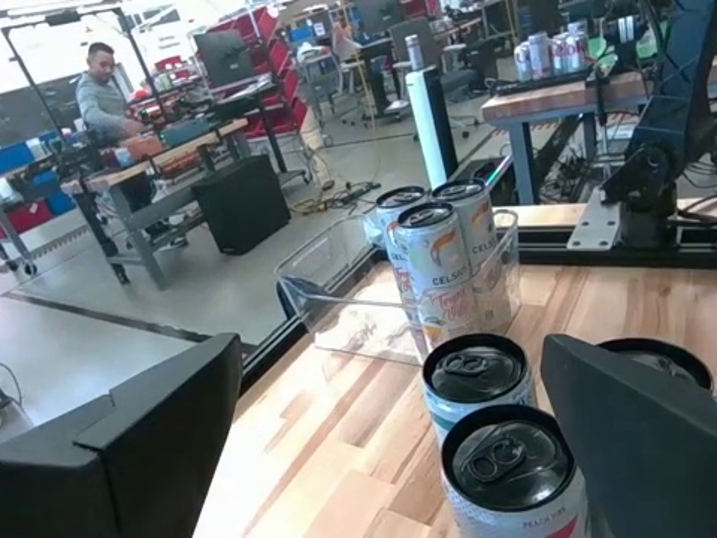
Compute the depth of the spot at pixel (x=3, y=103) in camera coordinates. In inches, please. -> 169.8 inches
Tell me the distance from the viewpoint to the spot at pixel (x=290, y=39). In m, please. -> 4.915 meters
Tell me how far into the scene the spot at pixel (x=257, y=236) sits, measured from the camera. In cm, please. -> 361.5 centimeters
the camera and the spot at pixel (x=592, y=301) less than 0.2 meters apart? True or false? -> False
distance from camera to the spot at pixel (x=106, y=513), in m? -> 0.059 meters
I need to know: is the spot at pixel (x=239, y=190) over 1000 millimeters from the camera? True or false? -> True
